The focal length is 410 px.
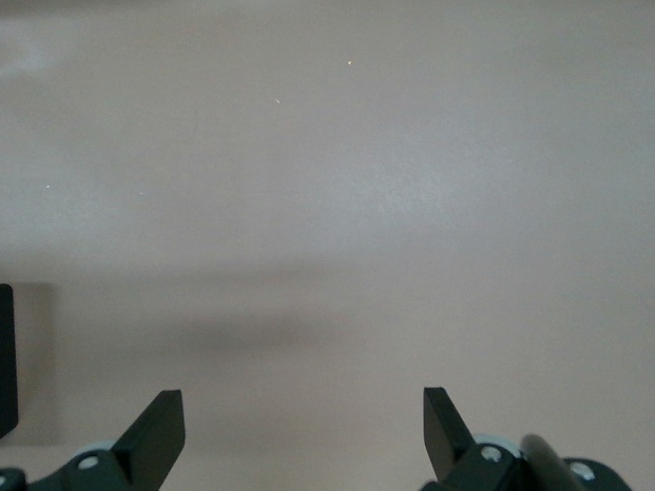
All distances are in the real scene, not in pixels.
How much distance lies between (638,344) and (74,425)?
2.783 ft

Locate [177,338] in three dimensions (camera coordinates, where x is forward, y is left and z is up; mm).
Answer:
(606, 223, -139)

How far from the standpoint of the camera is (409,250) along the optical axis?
587 millimetres

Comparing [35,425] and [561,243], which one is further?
[35,425]

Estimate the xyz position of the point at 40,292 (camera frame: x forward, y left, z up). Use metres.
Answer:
(0.611, 0.431, -0.071)

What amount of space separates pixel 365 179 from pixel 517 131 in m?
0.23

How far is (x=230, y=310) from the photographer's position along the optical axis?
601mm

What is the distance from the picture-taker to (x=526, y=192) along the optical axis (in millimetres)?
576

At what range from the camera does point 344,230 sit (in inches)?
23.18

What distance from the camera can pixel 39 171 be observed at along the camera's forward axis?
23.66 inches

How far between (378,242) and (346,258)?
0.05 m

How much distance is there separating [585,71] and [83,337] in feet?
2.71

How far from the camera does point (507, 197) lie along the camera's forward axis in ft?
1.90

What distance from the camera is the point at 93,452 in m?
0.11

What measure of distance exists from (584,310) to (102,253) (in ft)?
2.33

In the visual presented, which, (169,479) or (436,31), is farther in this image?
(169,479)

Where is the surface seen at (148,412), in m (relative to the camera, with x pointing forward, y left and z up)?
(0.131, 0.058, -0.054)

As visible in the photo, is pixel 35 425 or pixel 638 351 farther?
pixel 35 425

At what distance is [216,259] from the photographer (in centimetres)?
59.8

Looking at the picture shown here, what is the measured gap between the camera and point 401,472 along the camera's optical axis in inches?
23.77

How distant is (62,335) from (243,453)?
0.33m
